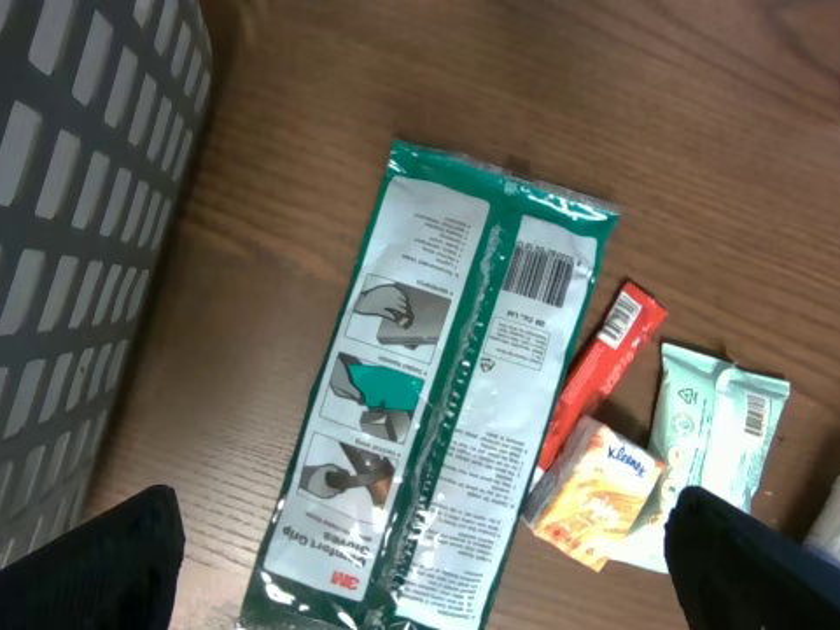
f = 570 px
Lining my fingers up with the green packet at x=478, y=265 takes a sideways move of 32mm right.
Counting only the direction the gripper points, the green packet at x=478, y=265 is ahead of the jaw tips by 234mm.
